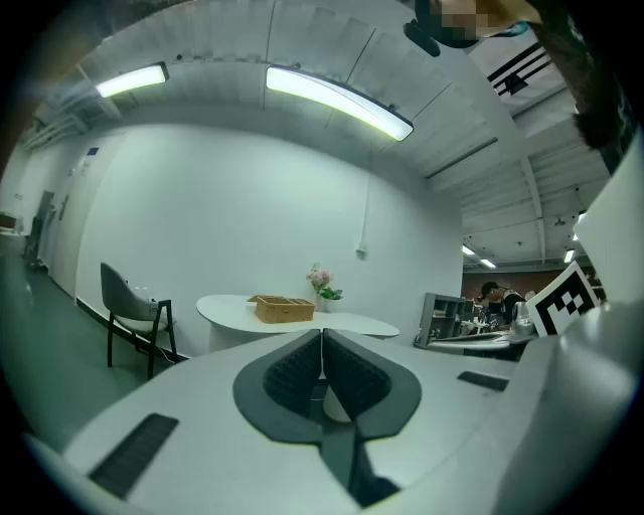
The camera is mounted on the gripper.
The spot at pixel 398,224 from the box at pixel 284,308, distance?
1.59 metres.
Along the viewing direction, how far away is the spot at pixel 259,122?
1.28 metres.
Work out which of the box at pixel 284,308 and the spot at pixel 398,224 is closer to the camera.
The box at pixel 284,308.
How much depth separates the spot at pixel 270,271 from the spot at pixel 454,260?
0.83 metres.
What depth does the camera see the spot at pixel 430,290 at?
1.78 metres.
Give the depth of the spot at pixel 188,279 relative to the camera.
1.00 metres.
